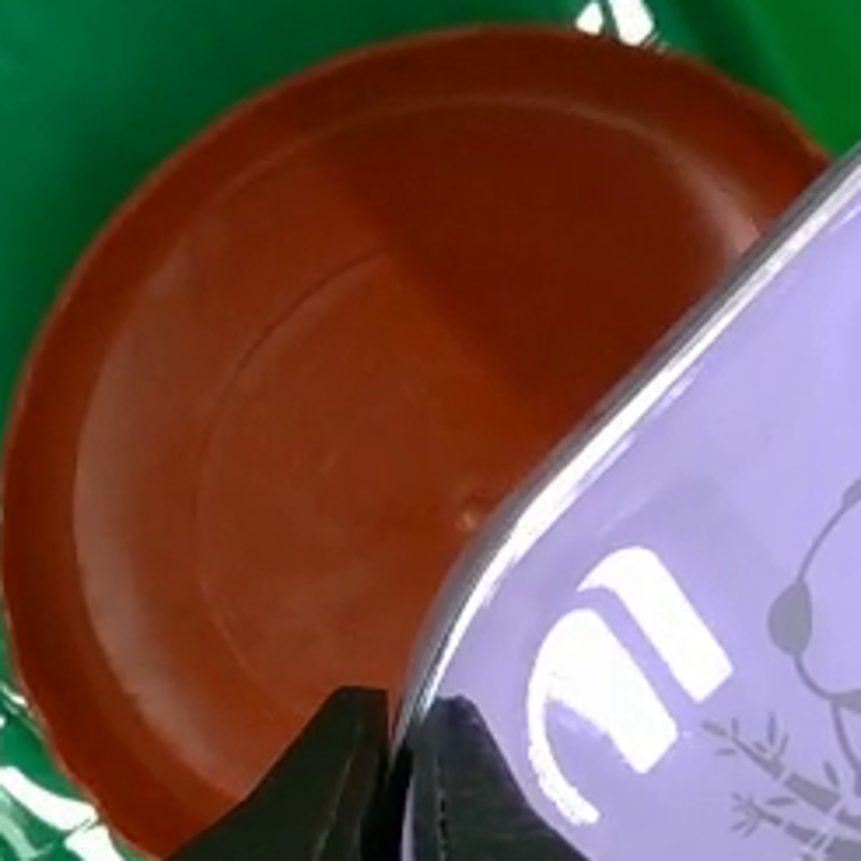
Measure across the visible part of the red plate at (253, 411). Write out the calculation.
Physical size ~ 15.0 cm
Opposite edges: (39, 721), (594, 35)
Size in the image = sqrt((594 - 39)**2 + (721 - 35)**2) = 882 px
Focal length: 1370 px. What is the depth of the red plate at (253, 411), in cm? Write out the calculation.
Depth = focal length * physical size / size in the image = 1370 * 15.0 / 882 = 23.3 cm
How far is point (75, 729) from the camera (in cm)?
24.3
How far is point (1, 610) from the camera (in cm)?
23.1
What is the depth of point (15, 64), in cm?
22.1
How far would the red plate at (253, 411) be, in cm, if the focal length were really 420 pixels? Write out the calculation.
Depth = focal length * physical size / size in the image = 420 * 15.0 / 882 = 7.1 cm
